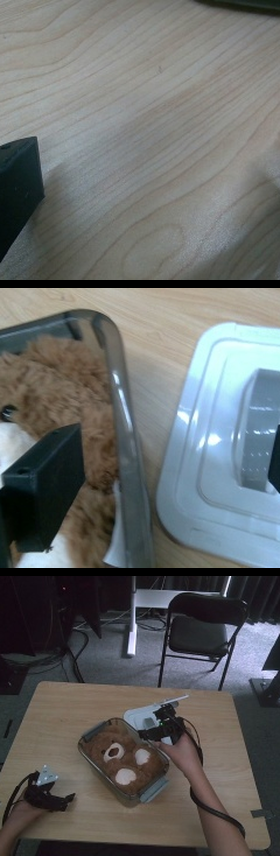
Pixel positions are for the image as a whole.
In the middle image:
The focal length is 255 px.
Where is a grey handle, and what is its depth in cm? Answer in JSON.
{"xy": [262, 422], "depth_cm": 20.5}
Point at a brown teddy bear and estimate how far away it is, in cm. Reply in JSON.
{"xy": [38, 398], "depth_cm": 16.7}
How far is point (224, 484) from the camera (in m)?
0.23
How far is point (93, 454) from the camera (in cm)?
16.4
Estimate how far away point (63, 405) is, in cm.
17.1
